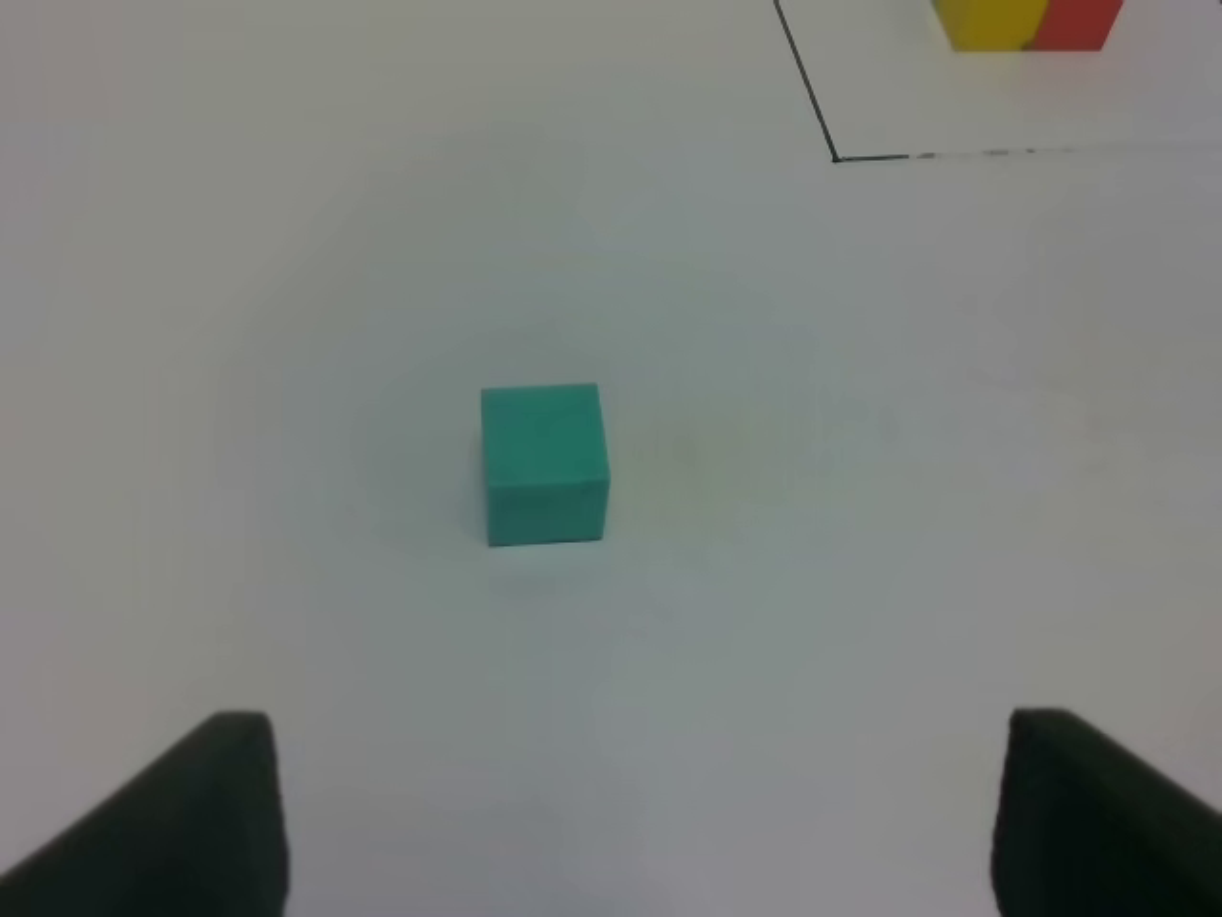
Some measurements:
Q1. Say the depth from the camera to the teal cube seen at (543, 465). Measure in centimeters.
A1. 36.5 cm

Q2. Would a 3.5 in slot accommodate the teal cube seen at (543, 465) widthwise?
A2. yes

